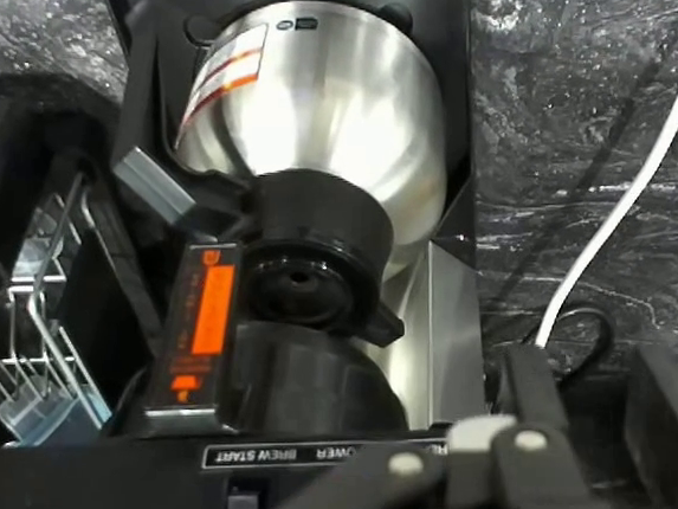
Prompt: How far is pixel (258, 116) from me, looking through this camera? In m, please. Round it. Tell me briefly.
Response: Looking through the camera, pixel (258, 116) is about 0.49 metres away.

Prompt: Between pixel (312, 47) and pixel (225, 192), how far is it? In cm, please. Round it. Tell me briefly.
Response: The distance from pixel (225, 192) to pixel (312, 47) is 11 centimetres.

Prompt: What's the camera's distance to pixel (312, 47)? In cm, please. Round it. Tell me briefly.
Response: Pixel (312, 47) is at a depth of 51 centimetres.

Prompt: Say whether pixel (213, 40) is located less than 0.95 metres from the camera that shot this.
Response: Yes.

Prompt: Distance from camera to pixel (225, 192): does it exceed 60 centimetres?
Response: No.

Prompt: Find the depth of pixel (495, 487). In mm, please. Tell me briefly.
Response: Along the camera's viewing axis, pixel (495, 487) is 116 millimetres out.

